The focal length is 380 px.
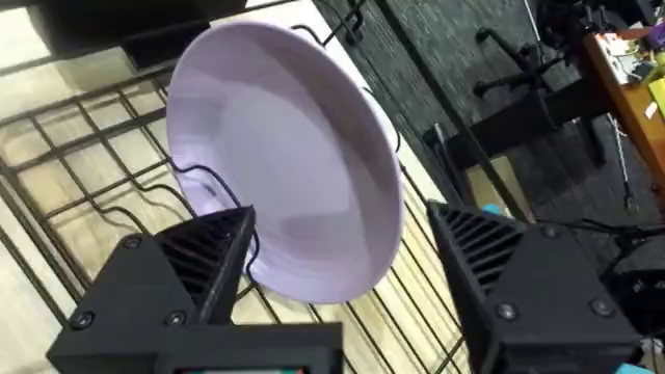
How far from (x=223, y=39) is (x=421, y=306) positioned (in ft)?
0.95

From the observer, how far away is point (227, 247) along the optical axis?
0.514 feet

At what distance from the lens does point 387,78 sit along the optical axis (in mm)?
1752

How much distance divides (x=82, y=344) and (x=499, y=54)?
8.386 feet

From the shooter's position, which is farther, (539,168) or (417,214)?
(539,168)

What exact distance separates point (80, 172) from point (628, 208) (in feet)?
10.37

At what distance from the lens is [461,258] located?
0.484 ft

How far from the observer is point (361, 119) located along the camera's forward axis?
0.18 meters

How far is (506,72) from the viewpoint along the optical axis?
2.27 meters

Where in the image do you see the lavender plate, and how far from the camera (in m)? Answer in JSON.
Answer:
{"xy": [286, 177], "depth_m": 0.237}

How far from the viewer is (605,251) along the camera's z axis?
2.24 m

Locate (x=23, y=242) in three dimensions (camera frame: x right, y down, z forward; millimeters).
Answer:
(-192, 37, 232)

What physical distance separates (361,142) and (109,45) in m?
0.19

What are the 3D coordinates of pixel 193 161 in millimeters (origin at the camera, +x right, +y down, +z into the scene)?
(-100, -14, 265)

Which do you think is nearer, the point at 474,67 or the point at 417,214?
the point at 417,214

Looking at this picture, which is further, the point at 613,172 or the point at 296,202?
the point at 613,172

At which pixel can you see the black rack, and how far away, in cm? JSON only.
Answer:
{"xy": [62, 197], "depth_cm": 24.9}

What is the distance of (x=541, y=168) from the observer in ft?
7.20

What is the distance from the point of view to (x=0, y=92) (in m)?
0.25
